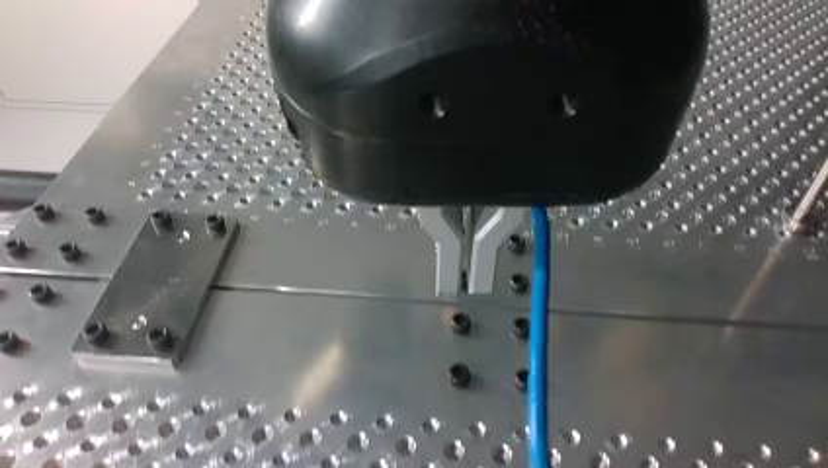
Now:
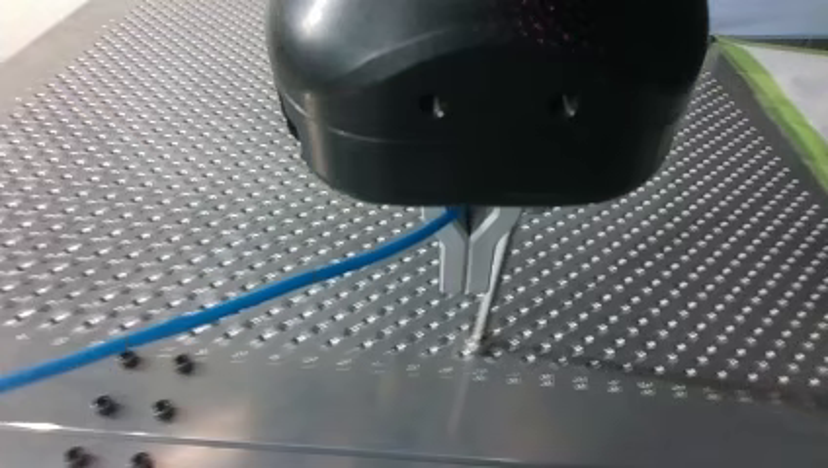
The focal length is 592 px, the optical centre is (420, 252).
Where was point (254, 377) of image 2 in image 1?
[586, 256]
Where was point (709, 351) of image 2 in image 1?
out of view
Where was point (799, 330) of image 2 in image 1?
out of view
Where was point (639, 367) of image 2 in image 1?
out of view
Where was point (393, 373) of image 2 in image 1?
[721, 252]
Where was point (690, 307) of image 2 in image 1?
out of view
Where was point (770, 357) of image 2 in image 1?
out of view
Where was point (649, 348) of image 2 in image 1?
out of view
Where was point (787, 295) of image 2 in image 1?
out of view
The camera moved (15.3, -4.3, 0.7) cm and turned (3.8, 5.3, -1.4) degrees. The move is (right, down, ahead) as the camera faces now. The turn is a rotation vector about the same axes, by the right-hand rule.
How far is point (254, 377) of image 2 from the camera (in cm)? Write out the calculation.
Same point in image 1: (586, 256)
Lens distortion: small
With the camera's turn undone = (586, 256) rotated by (-3.8, -5.3, 1.4) degrees = (528, 298)
Shift in x = 528 - 254 = 274 px
Pixels from centre = 528 - 420 = 108 px
Depth = (focal length * move right - pixels from centre * move ahead) / shift = (592 * 15.3 - 108 * 0.7) / 274 = (9057.6 - 75.6) / 274 = 8982 / 274 = 32.8 cm
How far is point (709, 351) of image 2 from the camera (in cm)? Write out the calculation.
Same point in image 1: out of view, so can't triangulate
Depth ~ 38.5 cm
